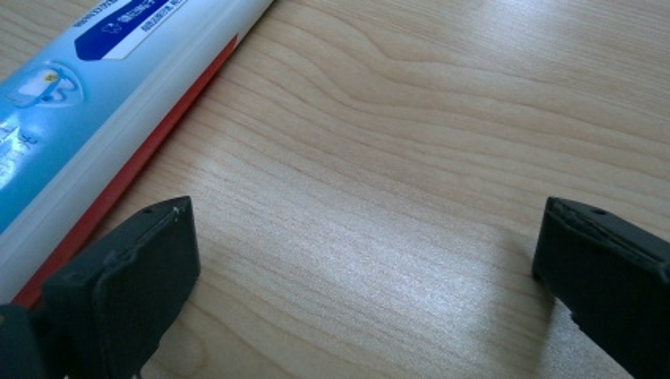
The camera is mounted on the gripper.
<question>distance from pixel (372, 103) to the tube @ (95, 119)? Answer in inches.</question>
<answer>3.3 in.</answer>
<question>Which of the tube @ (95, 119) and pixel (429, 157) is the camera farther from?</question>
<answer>Pixel (429, 157).</answer>
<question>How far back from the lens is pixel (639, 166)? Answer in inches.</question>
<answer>4.4 in.</answer>
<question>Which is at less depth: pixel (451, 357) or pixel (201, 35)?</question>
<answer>Pixel (451, 357).</answer>
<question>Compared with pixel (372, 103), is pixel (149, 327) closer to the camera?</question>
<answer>Yes.</answer>
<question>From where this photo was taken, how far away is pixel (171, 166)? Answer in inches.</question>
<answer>4.4 in.</answer>
